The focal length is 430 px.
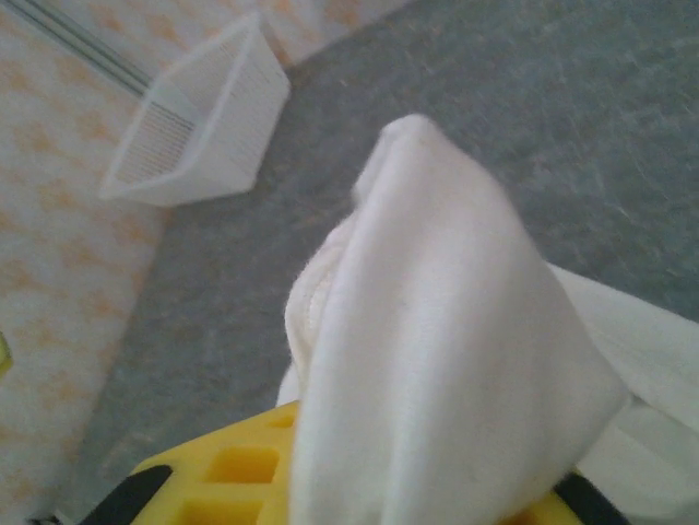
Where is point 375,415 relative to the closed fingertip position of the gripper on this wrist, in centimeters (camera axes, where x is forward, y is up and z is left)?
(-3.7, 1.5, -0.2)

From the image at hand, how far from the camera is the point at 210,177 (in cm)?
54.5

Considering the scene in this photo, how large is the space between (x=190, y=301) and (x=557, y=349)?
577 mm

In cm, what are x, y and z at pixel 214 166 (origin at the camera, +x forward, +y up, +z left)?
(53.0, 11.5, 17.3)

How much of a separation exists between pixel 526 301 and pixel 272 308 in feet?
1.362

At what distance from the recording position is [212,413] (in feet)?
1.488

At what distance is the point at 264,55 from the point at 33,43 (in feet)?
1.360

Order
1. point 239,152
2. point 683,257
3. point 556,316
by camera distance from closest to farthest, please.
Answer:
point 556,316, point 683,257, point 239,152

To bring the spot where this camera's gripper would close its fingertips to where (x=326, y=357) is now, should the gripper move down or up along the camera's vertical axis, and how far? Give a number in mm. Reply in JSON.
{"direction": "up", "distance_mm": 22}

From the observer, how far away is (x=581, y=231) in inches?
11.30

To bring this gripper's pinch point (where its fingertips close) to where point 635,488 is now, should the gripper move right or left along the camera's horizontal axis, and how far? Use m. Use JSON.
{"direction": "right", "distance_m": 0.143}

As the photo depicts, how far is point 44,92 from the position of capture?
2.257ft

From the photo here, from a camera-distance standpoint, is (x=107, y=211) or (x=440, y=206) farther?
(x=107, y=211)

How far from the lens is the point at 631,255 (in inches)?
10.29

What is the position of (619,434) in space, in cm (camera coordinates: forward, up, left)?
(22.8, -9.5, -14.4)

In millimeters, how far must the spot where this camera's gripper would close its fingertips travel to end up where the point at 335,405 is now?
40

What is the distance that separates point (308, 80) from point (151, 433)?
519 mm

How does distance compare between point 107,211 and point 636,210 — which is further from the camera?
point 107,211

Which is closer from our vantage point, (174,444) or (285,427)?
(285,427)

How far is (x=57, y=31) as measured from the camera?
2.267 feet

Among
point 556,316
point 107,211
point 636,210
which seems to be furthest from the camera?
point 107,211

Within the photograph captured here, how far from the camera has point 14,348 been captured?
63.5cm

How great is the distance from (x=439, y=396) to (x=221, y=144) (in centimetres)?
52.8

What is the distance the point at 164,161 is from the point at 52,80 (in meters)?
0.205

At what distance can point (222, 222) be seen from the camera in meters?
0.617

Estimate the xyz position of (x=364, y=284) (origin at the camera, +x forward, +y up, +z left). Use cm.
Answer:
(6.2, -0.4, -0.1)

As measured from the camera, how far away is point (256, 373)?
0.436 m
